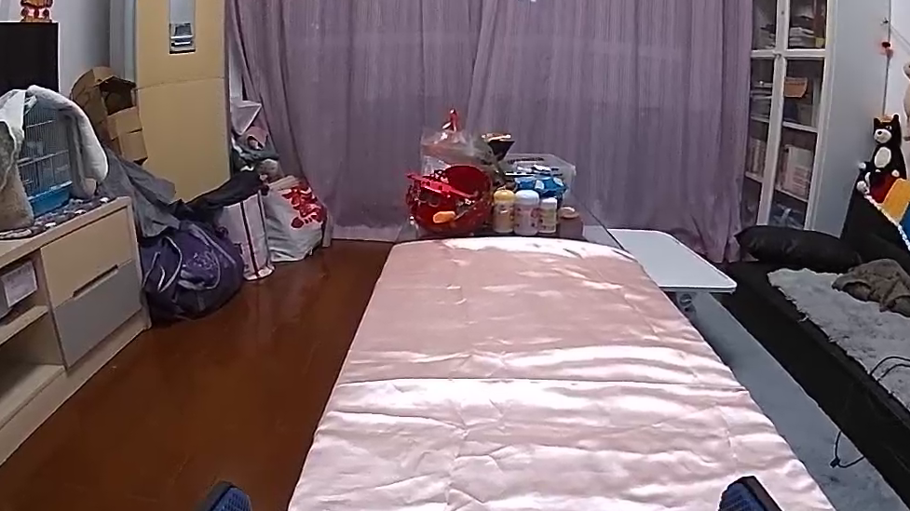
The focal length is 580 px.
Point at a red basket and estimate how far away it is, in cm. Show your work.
Position in the image: (465, 188)
Edge pixels: (407, 200), (491, 200)
Size in the image = 491 − 407 = 84 px
True size ≈ 20.3 cm
Depth = focal length × true size ÷ size in the image = 580 × 20.3 ÷ 84 = 140.2 cm
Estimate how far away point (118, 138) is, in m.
1.759
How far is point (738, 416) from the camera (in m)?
0.647
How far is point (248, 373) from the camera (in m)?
1.548
